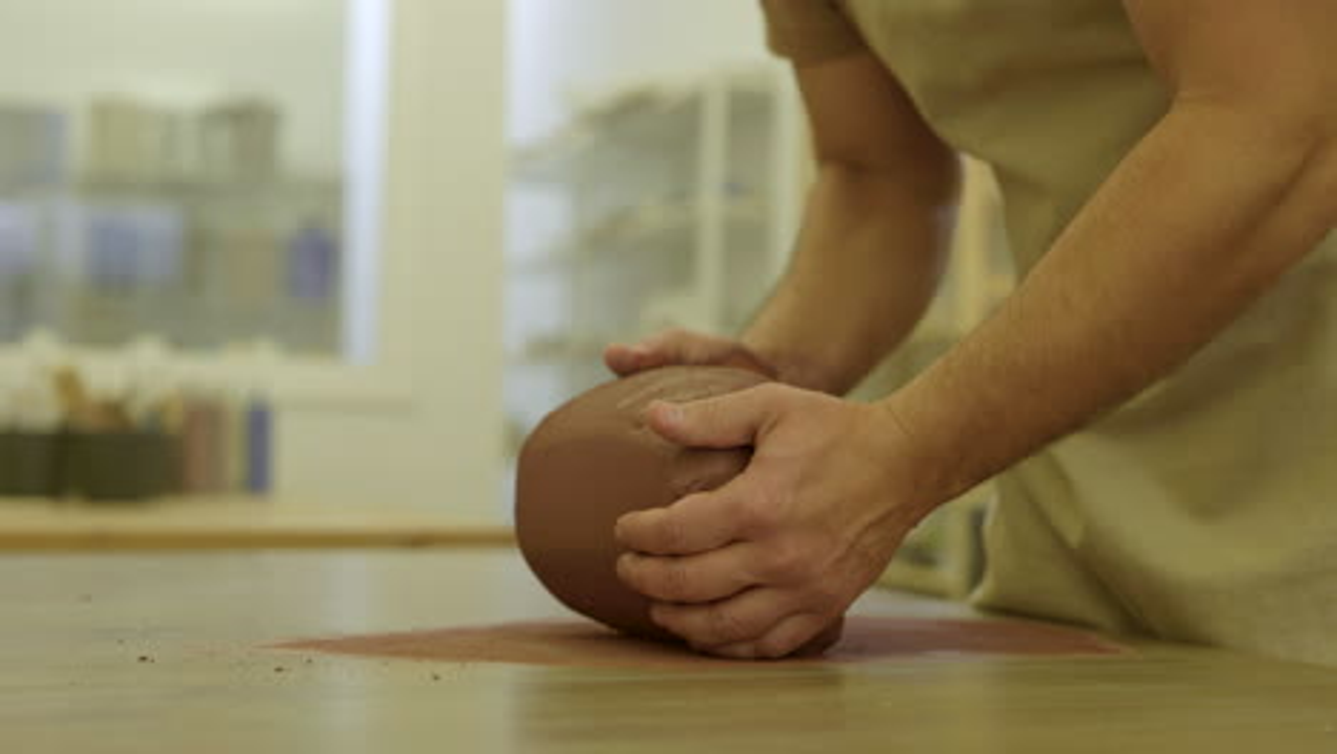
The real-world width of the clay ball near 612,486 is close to 14.5 cm.
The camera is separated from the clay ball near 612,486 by 145.3 cm.
